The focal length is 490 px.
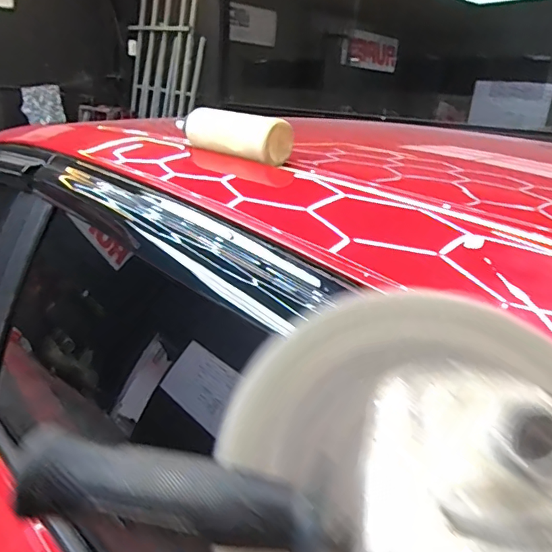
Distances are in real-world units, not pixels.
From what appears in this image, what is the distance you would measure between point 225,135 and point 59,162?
0.356 meters

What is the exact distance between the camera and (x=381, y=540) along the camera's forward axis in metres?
0.160

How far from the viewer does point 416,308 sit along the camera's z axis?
302mm

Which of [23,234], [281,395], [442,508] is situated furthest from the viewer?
[23,234]

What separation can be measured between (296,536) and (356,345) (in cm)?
13.7

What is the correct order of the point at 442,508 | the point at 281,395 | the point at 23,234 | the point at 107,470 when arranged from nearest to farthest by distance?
1. the point at 442,508
2. the point at 107,470
3. the point at 281,395
4. the point at 23,234

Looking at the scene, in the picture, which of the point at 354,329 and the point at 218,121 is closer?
the point at 354,329

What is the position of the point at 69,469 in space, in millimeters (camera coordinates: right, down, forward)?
(-78, 73, 185)

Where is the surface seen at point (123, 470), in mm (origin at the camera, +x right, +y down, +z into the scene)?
(-60, 76, 191)

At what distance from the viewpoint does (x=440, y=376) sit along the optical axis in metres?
0.205

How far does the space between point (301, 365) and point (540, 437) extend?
143mm

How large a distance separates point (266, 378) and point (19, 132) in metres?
1.163

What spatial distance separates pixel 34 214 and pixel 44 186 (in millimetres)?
53

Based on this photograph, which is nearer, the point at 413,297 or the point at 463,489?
the point at 463,489

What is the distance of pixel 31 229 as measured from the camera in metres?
0.807

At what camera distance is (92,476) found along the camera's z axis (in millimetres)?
186

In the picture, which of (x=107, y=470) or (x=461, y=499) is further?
(x=107, y=470)

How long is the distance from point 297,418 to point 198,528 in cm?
11.3

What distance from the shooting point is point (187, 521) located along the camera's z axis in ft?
0.580

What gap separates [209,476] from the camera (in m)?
0.185

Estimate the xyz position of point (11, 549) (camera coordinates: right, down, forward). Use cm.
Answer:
(-106.9, 110.4, 197.6)

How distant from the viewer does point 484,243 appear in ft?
1.273

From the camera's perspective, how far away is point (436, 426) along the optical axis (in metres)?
0.187
